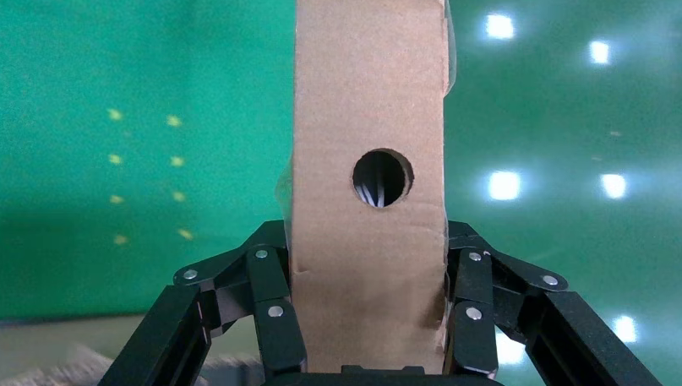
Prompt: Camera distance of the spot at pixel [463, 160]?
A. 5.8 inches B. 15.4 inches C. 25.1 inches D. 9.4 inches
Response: C

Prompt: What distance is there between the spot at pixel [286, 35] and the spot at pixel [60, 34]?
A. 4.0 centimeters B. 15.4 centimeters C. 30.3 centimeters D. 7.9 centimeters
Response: C

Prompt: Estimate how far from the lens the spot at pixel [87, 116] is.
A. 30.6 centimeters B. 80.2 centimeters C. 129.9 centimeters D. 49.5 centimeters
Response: D

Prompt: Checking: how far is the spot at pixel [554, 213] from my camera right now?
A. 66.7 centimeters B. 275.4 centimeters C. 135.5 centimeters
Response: A

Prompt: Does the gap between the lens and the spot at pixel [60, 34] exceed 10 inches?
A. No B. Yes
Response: B

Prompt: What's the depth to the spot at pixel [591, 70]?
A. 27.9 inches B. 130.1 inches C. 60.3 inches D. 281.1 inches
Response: A

